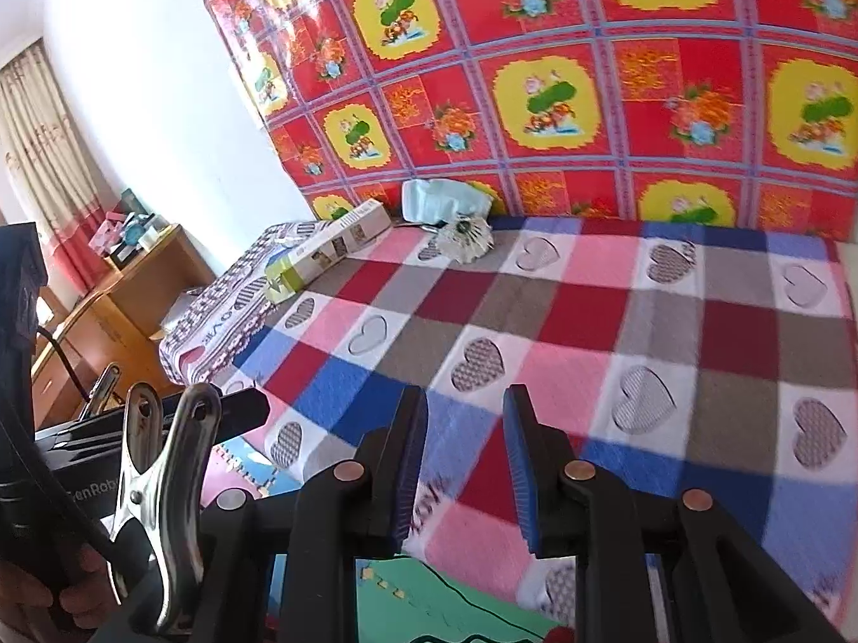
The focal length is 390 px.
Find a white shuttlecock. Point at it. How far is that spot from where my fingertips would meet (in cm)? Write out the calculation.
Where the fingertips would meet: at (471, 403), depth ≈ 12.9 cm
White shuttlecock: at (465, 241), depth ≈ 46.5 cm
Ahead = object depth − fingertip depth = 46.5 − 12.9 = 33.6 cm
Right of the fingertips ≈ -0.4 cm
Down from the fingertips ≈ -10.1 cm
Straight-line distance = √(ahead² + right² + down²) = √(33.6² + (-0.4)² + (-10.1)²) = 35.1 cm
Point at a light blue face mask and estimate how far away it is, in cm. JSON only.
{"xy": [429, 201], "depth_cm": 50.5}
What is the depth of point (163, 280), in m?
1.451
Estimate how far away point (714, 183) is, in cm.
34.2
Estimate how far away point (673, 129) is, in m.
0.326
